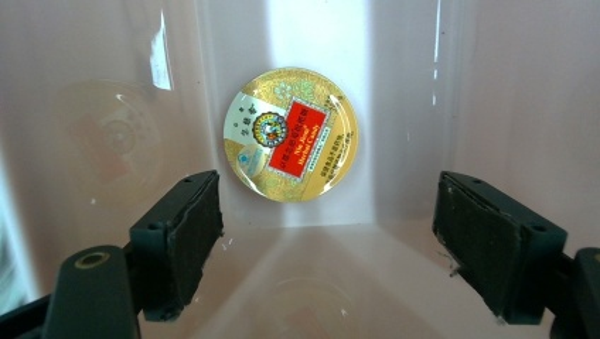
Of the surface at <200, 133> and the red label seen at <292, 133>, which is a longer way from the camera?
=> the surface at <200, 133>
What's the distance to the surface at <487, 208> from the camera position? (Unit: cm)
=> about 7.2 centimeters
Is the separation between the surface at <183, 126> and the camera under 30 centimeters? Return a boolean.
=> true
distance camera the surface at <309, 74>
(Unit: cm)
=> about 14.8 centimeters
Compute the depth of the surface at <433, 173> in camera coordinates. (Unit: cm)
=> about 18.5 centimeters
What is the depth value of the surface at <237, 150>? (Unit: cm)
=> about 15.6 centimeters
